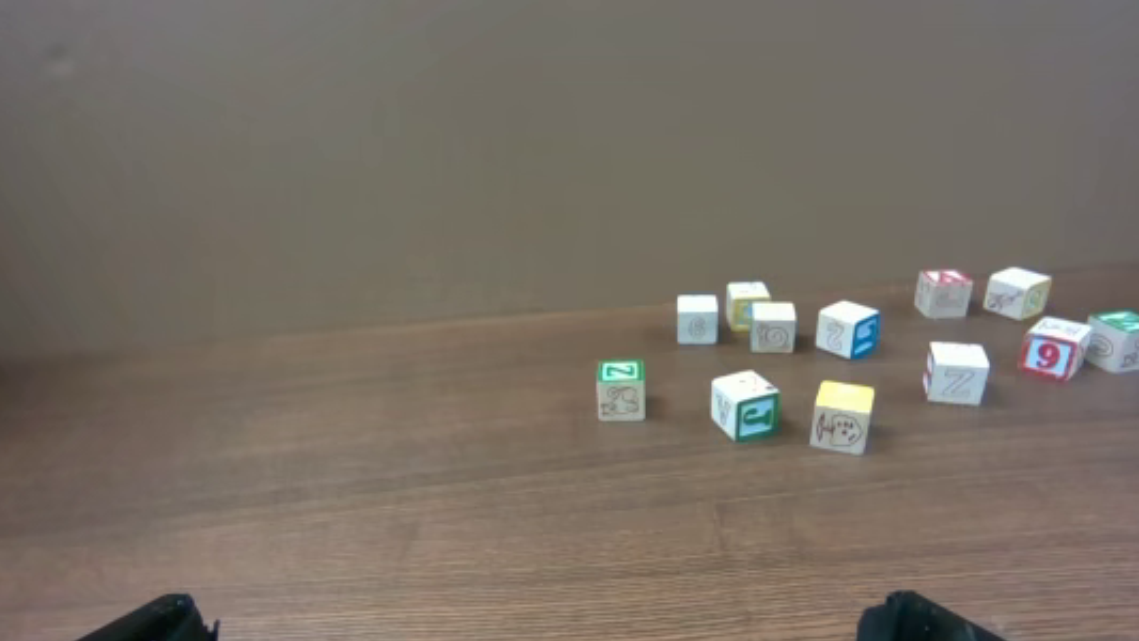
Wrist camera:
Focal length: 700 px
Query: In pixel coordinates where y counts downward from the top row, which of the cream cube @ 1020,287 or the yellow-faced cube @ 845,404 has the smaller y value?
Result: the cream cube
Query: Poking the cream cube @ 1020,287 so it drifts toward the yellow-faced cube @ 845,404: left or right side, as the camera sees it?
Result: right
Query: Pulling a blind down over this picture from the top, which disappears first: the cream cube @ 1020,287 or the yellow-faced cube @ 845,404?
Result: the cream cube
